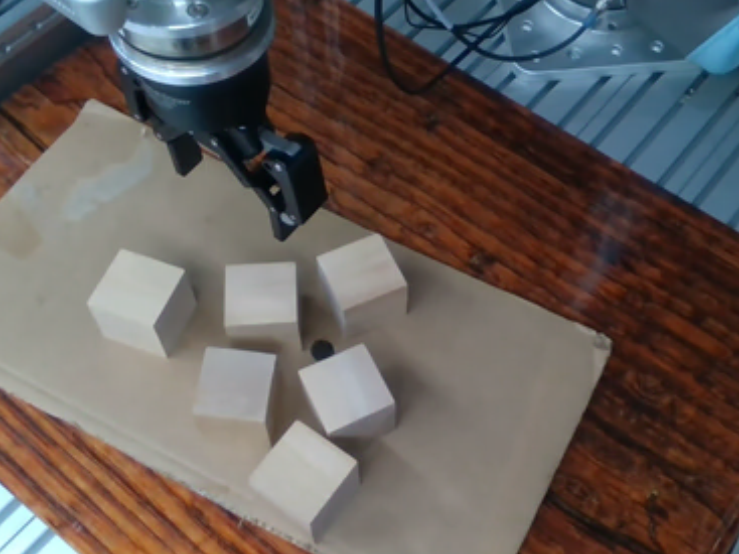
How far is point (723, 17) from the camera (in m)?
0.855
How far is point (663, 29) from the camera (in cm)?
91.2
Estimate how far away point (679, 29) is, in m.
0.893
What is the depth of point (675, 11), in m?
0.882
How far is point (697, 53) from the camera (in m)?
0.893
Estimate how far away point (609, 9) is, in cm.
98.9
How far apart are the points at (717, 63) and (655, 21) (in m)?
0.077
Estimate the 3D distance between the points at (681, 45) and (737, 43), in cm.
6.2
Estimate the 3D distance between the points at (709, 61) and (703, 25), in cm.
3.7
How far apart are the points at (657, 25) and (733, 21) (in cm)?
8.5
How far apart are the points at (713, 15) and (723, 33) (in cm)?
1.9
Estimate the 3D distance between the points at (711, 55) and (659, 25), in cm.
6.5
